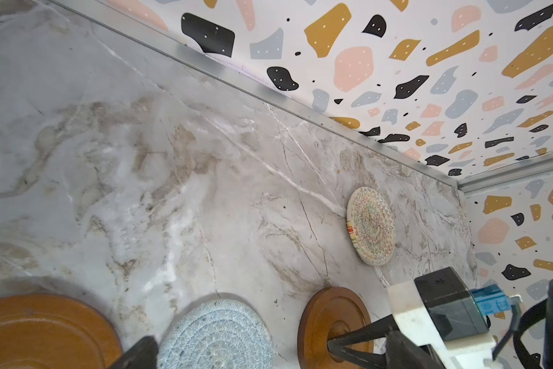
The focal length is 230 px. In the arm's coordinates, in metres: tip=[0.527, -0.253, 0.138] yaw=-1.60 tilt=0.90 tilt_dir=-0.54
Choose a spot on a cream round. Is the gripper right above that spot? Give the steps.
Cream round: at (371, 227)
Going straight down, the gripper lands at: (192, 321)
Offset right in the image ≈ 0.243 m
Offset up in the image ≈ 0.103 m
Image right, in the arm's axes = (cos(yaw), sin(yaw)) = (cos(-1.60), sin(-1.60)) = (-0.029, -1.000)
Image up, in the arm's axes = (-sin(yaw), cos(yaw)) = (1.000, -0.029)
Move = offset right × image right + offset up × image up = 0.243 × (-0.029, -1.000) + 0.103 × (1.000, -0.029) = (0.096, -0.246) m
Goal = tip + move = (0.527, -0.253) + (0.096, -0.246) = (0.623, -0.499) m
Distance to move = √(0.096² + (-0.246)²) = 0.264 m
Lined up (within 0.02 m)? 0.264 ≥ 0.02, so no
